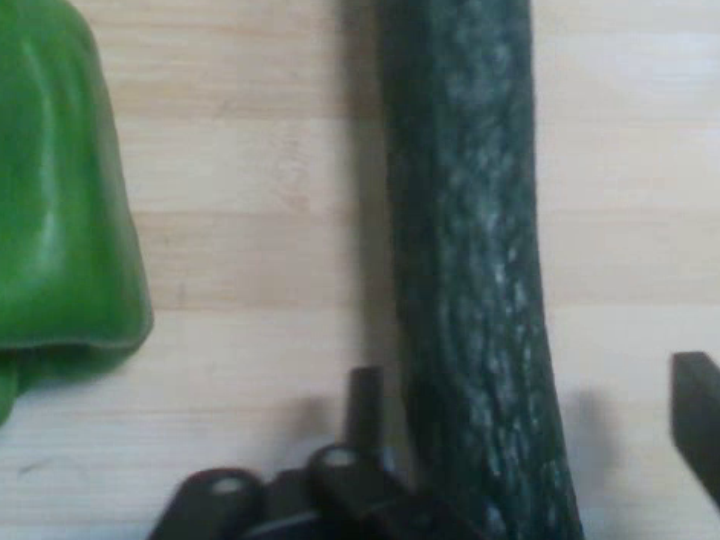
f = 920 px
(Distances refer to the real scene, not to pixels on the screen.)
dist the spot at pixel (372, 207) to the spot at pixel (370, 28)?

4.8 cm

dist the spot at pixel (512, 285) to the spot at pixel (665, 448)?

6.9 cm

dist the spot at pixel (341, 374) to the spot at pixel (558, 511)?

6.2 cm

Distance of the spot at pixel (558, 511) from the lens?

18.4 cm

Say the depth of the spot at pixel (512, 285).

19.1 cm

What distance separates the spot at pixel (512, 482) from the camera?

18.2 cm

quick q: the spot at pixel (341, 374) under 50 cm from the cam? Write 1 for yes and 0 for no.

1

